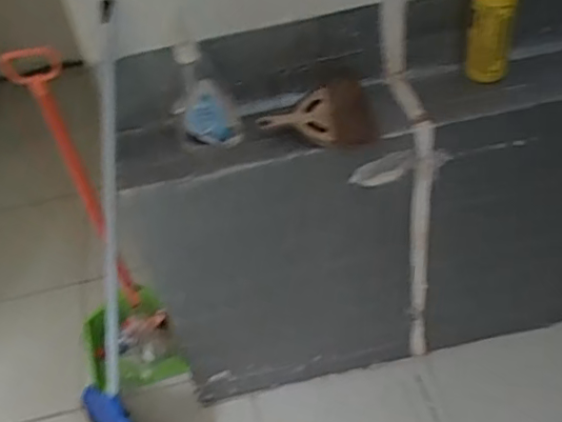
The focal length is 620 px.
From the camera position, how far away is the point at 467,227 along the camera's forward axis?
1.135m

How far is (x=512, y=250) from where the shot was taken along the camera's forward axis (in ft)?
3.942

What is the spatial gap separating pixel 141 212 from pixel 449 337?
0.756m

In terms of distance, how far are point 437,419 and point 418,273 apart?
375 millimetres

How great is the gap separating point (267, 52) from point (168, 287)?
0.469 m

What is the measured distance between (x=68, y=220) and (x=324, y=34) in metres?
1.162

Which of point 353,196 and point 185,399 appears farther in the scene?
point 185,399

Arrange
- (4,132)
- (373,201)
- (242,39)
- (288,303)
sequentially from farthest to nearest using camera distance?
(4,132), (288,303), (373,201), (242,39)

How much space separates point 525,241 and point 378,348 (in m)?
0.386

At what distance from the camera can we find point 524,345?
142.4 cm

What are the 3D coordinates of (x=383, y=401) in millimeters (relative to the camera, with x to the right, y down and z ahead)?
(229, 425, 1386)

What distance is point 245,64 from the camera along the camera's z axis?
0.981 metres

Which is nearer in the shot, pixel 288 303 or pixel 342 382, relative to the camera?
pixel 288 303

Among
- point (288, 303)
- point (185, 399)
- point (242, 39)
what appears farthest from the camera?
point (185, 399)

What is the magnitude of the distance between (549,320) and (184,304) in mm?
818

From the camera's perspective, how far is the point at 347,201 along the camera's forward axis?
1.046m

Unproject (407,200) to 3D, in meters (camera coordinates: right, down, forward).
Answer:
(0.218, -0.018, 1.062)

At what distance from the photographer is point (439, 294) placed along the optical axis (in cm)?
125.1

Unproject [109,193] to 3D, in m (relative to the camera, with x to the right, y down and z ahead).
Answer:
(-0.280, -0.029, 1.003)

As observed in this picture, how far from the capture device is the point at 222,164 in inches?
38.23

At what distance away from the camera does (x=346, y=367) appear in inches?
54.27

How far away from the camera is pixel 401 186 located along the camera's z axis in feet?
3.406

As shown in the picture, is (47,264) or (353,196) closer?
(353,196)
